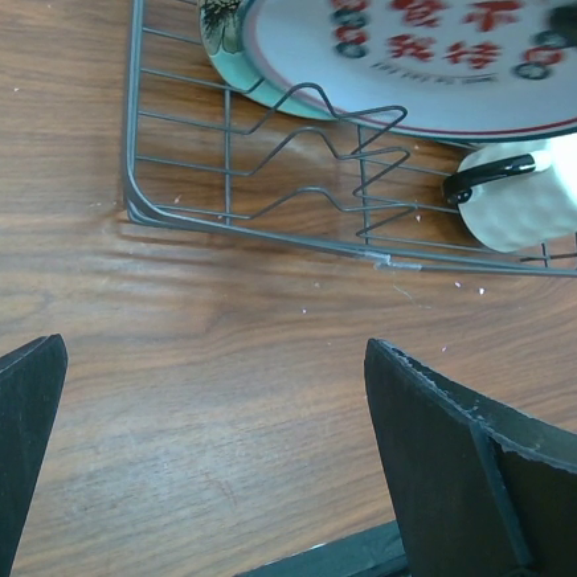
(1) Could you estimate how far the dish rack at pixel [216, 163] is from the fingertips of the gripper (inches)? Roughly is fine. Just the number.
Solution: 9
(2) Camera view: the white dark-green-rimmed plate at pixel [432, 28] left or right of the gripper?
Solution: right
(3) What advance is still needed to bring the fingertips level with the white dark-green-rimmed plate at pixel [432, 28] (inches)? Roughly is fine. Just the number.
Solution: 7
